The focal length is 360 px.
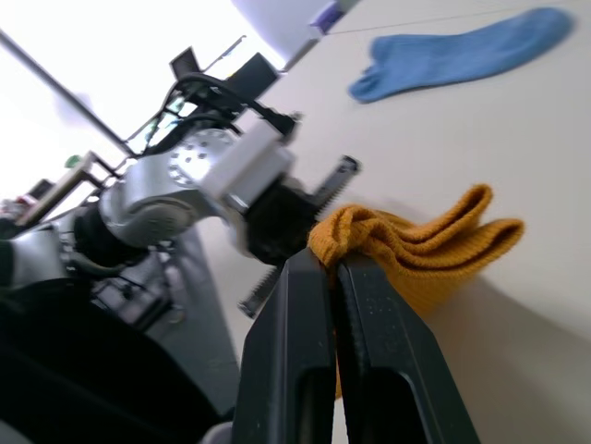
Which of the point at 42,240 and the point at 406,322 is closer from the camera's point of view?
the point at 406,322

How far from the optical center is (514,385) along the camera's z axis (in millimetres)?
147

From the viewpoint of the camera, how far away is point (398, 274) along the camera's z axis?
0.352ft

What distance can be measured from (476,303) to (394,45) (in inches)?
13.00

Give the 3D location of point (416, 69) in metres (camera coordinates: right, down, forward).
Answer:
(0.123, -0.153, 0.363)

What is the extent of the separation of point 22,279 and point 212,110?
20.4 cm

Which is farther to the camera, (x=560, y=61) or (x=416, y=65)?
(x=416, y=65)

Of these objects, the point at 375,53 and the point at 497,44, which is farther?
the point at 375,53

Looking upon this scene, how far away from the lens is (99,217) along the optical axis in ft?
1.00

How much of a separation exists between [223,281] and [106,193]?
0.13 metres

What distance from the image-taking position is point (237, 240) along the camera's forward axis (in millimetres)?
250

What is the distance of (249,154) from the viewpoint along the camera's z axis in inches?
8.37

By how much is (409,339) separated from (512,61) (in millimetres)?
301

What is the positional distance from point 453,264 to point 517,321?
79mm

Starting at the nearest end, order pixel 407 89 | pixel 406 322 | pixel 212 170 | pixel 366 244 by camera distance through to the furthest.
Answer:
1. pixel 406 322
2. pixel 366 244
3. pixel 212 170
4. pixel 407 89

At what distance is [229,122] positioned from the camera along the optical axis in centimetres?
28.5

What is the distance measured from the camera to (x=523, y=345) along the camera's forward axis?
0.15 metres

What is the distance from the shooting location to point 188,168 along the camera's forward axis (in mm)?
256

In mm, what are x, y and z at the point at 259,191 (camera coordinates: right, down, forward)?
(-21, -17, 215)

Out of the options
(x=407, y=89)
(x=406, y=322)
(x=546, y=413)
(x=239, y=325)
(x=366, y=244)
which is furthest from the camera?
(x=407, y=89)

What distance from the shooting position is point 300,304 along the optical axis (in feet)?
0.22

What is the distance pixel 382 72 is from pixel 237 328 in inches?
12.34

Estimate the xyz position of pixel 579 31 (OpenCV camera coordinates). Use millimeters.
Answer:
(207, -137, 259)
